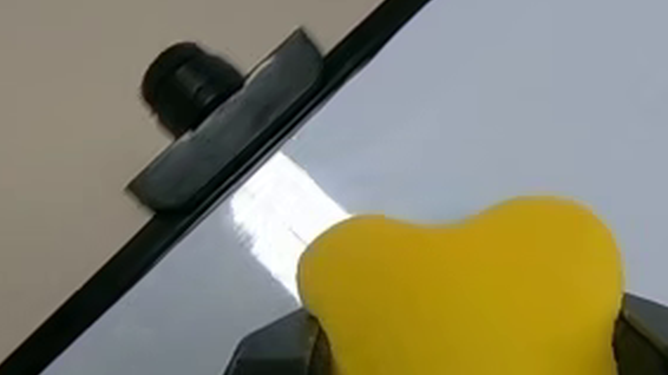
How far should the jaws open to grab the black knob at column 187, row 81 in m? No need to be exact. Just the number.
Answer: 0.01
